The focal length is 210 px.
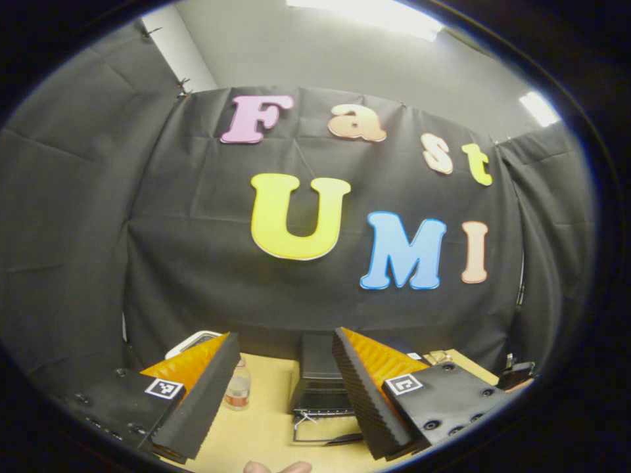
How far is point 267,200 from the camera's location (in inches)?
28.78

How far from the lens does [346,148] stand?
79.7 cm

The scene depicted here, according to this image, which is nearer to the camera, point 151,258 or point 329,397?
point 329,397

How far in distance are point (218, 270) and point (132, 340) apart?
61.5 centimetres

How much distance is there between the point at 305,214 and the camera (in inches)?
29.66

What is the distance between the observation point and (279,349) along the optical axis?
0.691m

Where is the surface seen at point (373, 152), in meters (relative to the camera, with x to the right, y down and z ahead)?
(0.253, -0.396, 0.797)

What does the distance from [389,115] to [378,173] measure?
410mm

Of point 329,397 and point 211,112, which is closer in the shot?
point 329,397

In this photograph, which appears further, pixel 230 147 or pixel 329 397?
pixel 230 147

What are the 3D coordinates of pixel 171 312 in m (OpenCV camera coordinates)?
(-0.569, 0.353, 0.649)

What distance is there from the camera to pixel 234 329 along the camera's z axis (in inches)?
26.59

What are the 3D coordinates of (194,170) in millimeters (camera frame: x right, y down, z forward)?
(-480, -314, 713)

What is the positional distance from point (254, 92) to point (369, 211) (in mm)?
874

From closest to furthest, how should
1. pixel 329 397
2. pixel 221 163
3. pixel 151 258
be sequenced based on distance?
pixel 329 397, pixel 151 258, pixel 221 163

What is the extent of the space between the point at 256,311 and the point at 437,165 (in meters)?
1.060

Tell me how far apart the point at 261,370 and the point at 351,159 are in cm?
96.4

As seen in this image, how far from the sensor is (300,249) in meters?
0.715

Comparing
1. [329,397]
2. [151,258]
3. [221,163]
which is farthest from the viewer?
[221,163]

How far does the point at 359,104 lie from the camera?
834 mm

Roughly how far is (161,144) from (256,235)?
670 mm

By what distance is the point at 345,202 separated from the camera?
765 millimetres

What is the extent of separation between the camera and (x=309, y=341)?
0.538 meters
